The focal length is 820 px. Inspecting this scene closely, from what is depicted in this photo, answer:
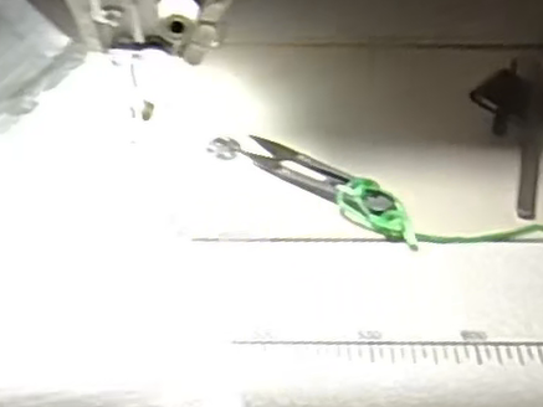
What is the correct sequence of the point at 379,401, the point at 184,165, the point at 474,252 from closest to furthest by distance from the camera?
the point at 379,401
the point at 474,252
the point at 184,165

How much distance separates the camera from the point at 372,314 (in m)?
0.397

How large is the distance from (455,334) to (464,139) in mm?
144

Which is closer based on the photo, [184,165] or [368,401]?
[368,401]

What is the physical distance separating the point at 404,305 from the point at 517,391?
0.066 m

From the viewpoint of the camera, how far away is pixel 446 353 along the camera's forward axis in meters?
0.380

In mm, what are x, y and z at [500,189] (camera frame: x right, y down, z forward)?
(126, -8, 456)

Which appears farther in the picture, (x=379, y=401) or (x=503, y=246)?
(x=503, y=246)

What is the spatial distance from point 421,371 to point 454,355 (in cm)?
1.8

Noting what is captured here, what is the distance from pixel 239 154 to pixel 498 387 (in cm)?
19.6

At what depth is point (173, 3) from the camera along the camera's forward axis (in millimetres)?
358

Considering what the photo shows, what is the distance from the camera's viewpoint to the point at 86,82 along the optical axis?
488mm

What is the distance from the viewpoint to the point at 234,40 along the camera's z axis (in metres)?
0.555

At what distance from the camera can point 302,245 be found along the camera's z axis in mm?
429

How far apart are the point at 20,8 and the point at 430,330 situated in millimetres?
338

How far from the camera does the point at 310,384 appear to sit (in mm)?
373

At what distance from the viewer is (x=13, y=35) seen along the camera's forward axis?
534 millimetres

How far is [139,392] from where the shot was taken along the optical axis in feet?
1.195

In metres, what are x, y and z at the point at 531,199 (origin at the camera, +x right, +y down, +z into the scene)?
(0.141, -0.002, 0.447)

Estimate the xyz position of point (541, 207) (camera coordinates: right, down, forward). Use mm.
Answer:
(147, 3, 448)

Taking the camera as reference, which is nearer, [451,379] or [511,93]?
[451,379]

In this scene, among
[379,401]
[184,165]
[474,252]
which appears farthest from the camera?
[184,165]

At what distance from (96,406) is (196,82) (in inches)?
9.07
